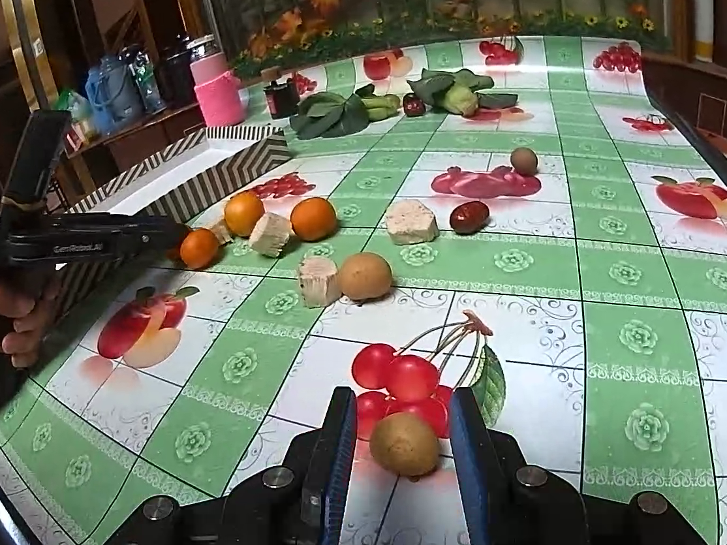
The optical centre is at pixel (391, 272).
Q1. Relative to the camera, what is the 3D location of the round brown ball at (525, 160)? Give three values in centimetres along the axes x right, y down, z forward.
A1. (10.4, -11.3, 30.0)

